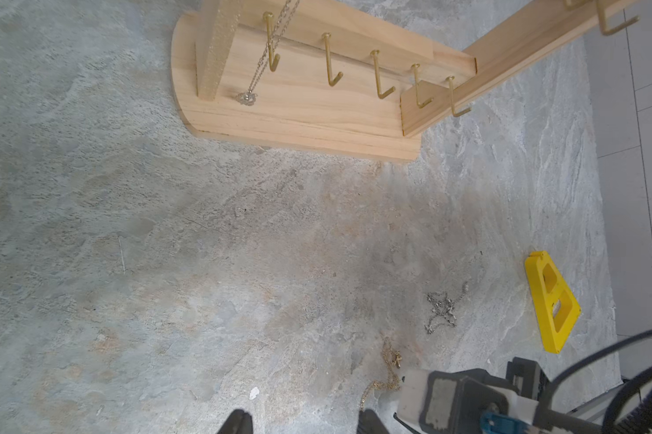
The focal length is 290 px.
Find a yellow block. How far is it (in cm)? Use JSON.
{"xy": [550, 289], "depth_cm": 41.4}
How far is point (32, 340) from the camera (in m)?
0.173
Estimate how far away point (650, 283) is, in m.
0.525
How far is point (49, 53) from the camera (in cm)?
18.6
